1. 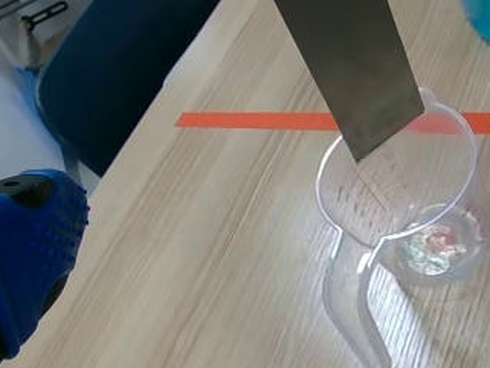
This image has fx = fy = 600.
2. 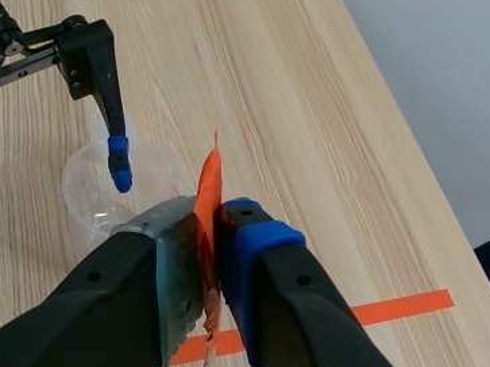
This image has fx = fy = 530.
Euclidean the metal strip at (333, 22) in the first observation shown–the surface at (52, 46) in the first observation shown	2.48 m
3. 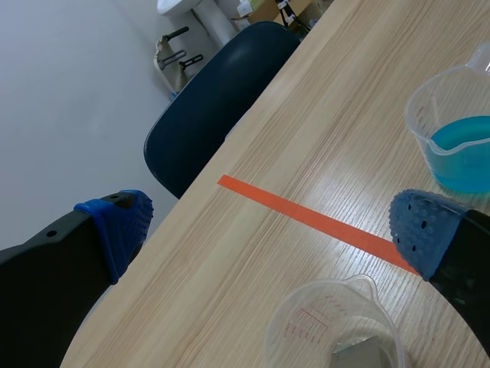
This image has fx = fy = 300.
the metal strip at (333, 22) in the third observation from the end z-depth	0.26 m
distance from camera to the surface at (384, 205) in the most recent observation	0.32 m
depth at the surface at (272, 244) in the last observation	0.38 m
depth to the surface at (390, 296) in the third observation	0.27 m
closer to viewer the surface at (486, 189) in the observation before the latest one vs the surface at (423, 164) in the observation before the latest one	the surface at (423, 164) in the observation before the latest one
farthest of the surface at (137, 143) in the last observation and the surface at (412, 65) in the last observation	the surface at (137, 143) in the last observation
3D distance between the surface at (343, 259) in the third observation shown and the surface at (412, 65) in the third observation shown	0.30 m
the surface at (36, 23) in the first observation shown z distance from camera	2.57 m
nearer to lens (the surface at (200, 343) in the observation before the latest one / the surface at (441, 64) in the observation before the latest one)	the surface at (200, 343) in the observation before the latest one
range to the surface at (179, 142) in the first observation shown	0.62 m
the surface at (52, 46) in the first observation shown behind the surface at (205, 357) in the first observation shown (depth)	2.10 m
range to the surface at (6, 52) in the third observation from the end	2.17 m
